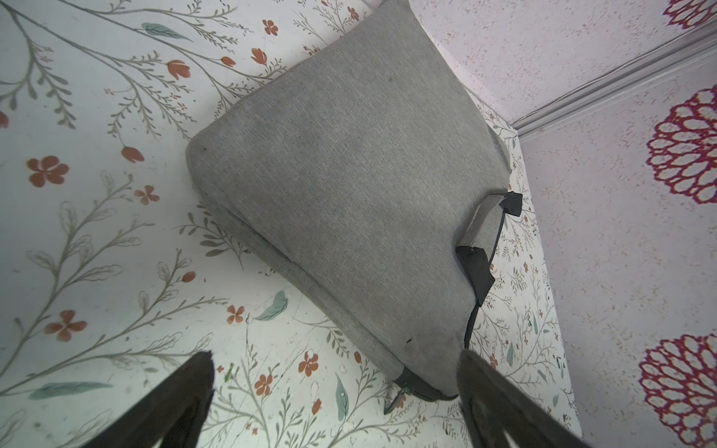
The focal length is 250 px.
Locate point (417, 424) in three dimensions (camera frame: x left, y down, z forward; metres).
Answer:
(-0.066, 0.172, 0.226)

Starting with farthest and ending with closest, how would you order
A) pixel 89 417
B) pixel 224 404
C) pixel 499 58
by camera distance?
pixel 499 58 → pixel 224 404 → pixel 89 417

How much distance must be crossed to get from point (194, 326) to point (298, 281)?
0.216 ft

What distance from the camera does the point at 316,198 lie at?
18.3 cm

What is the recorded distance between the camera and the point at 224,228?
0.527ft

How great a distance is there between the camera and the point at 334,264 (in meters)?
0.180

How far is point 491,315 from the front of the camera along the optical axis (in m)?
0.326

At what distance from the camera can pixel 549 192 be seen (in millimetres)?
598

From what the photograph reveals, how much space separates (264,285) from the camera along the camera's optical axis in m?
0.179

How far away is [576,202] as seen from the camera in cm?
55.3

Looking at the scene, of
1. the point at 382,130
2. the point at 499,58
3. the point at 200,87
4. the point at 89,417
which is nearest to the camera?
the point at 89,417

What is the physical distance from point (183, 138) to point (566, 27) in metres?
0.607

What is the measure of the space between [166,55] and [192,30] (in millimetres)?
32

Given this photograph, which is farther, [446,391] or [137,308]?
[446,391]

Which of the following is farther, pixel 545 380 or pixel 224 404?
pixel 545 380

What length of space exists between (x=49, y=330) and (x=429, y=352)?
0.779ft

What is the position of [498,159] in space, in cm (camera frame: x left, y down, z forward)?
(-23.3, -8.7, 37.8)

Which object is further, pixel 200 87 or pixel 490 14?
pixel 490 14

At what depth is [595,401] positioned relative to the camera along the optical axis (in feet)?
1.560

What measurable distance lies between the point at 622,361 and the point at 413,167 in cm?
56.7

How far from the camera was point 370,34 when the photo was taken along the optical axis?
10.47 inches

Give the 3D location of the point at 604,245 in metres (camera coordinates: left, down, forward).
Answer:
(-0.526, 0.046, 0.505)

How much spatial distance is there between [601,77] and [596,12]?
16.6cm
